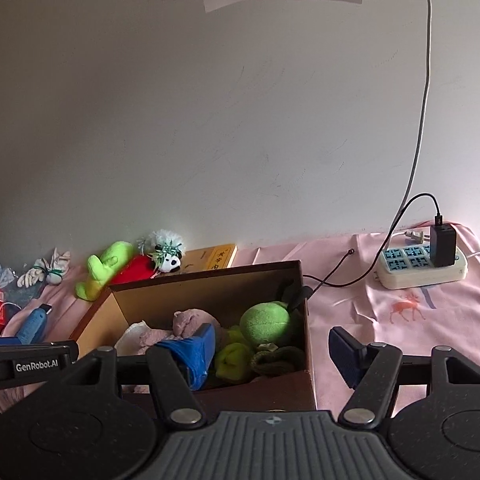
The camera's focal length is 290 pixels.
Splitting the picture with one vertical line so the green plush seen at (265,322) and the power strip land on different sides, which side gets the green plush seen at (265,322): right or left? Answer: Left
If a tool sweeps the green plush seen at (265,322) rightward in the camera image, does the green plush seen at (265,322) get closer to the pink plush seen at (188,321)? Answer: No
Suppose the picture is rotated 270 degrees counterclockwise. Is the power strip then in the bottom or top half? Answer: Bottom
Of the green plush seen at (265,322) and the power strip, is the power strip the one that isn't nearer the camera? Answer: Yes
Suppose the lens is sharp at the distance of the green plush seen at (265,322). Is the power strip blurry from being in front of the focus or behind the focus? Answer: Behind the focus
